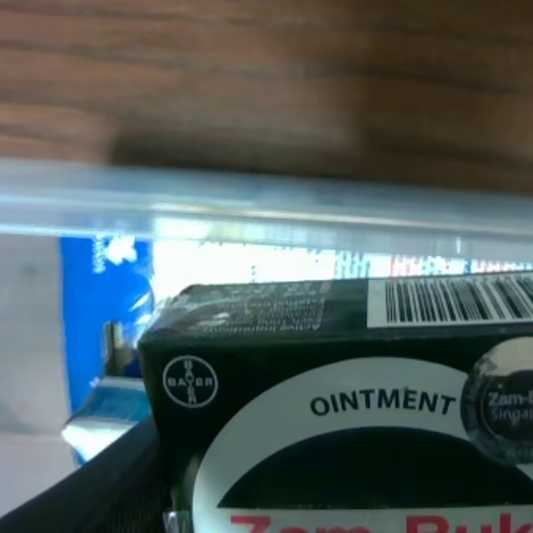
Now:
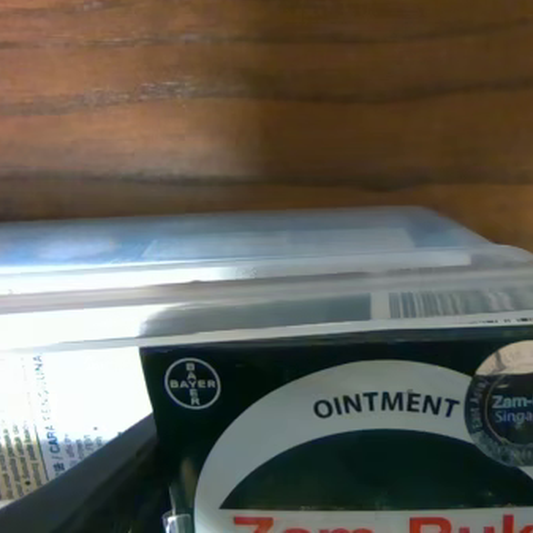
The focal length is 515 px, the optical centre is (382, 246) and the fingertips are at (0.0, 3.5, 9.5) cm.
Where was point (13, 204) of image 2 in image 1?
[221, 152]
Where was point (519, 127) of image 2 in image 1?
out of view
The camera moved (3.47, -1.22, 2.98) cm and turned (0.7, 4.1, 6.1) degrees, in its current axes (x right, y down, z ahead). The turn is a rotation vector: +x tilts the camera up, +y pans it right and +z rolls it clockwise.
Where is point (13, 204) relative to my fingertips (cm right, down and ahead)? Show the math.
In image 1: (221, 152)
Lens distortion: small
Corrected for the turn = (221, 152) rotated by (-0.7, -4.1, -6.1) degrees = (171, 176)
Disparity in x = 171 - 13 = 158 px
Pixels from centre = 171 - 382 = -211 px
Depth = (focal length * move right - pixels from centre * move ahead) / disparity = (515 * 3.47 - (-211) * 2.98) / 158 = (1787.05 - (-628.78)) / 158 = 2415.83 / 158 = 15.3 cm
Right of the camera = (x - centre x) * depth / focal length = (13 - 382) * 15.3 / 515 = -11.0 cm
Down from the camera = (y - centre y) * depth / focal length = (204 - 246) * 15.3 / 515 = -1.2 cm
From the fingertips = (right, down, depth) - fingertips = (-11.0, -1.2, 15.3) - (0.0, 3.5, 9.5) = (-11.0, -4.7, 5.8) cm
Is that point where the fingertips would close? no
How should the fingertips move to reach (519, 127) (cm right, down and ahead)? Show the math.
In image 1: out of view, so can't triangulate
Depth ~ 15.9 cm
Right of the camera = (x - centre x) * depth / focal length = (519 - 382) * 15.9 / 515 = 4.2 cm
Down from the camera = (y - centre y) * depth / focal length = (127 - 246) * 15.9 / 515 = -3.7 cm
From the fingertips = (right, down, depth) - fingertips = (4.2, -3.7, 15.9) - (0.0, 3.5, 9.5) = (4.2, -7.2, 6.4) cm
Is that point where the fingertips would close? no
